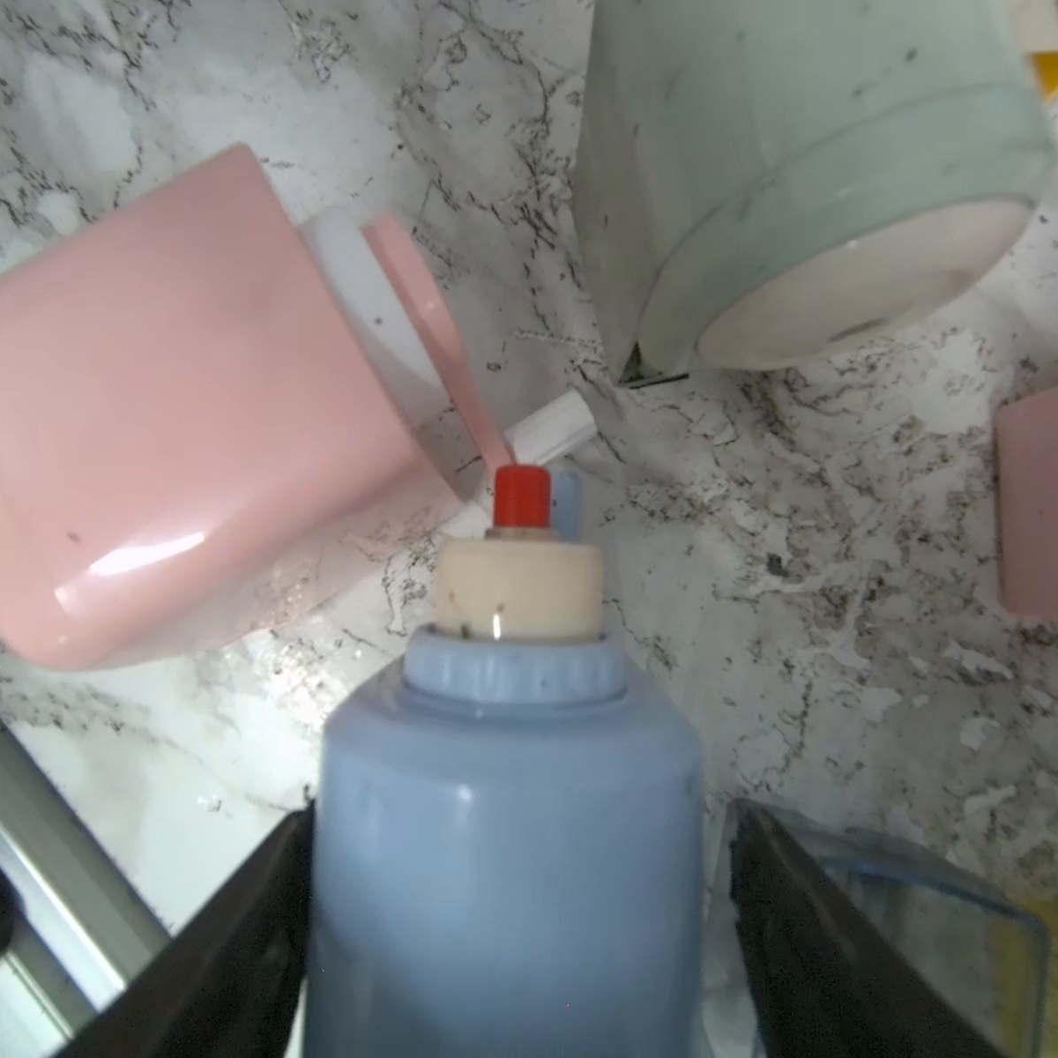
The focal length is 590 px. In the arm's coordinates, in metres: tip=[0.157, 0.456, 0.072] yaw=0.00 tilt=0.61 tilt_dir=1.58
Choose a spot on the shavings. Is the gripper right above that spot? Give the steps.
Shavings: pixel (776, 565)
Spot straight below the gripper: (533, 851)
Gap right in the picture ≈ 0.063 m
Gap up in the picture ≈ 0.047 m
Picture right, in the arm's axes = (cos(yaw), sin(yaw)) = (cos(0.00), sin(0.00)) = (1.000, 0.000)
Picture up, in the arm's axes = (-sin(yaw), cos(yaw)) = (0.000, 1.000)
Move = gap right × picture right + gap up × picture up = 0.063 × (1.000, 0.000) + 0.047 × (0.000, 1.000) = (0.063, 0.047) m
Goal = tip + move = (0.157, 0.456) + (0.063, 0.047) = (0.220, 0.503) m
Distance to move = √(0.063² + 0.047²) = 0.079 m
Lined up (within 0.02 m)? 0.079 ≥ 0.02, so no
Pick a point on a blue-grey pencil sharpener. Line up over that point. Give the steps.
Blue-grey pencil sharpener: pixel (512, 824)
Spot straight below the gripper: (533, 851)
Gap right in the picture ≈ -0.003 m
Gap up in the picture ≈ 0.015 m
Picture right, in the arm's axes = (cos(yaw), sin(yaw)) = (cos(0.00), sin(0.00)) = (1.000, 0.000)
Picture up, in the arm's axes = (-sin(yaw), cos(yaw)) = (0.000, 1.000)
Move = gap right × picture right + gap up × picture up = -0.003 × (1.000, 0.000) + 0.015 × (0.000, 1.000) = (-0.003, 0.015) m
Goal = tip + move = (0.157, 0.456) + (-0.003, 0.015) = (0.154, 0.471) m
Distance to move = √((-0.003)² + 0.015²) = 0.015 m
Already lined up (within 0.02 m)? 0.015 < 0.02, so yes
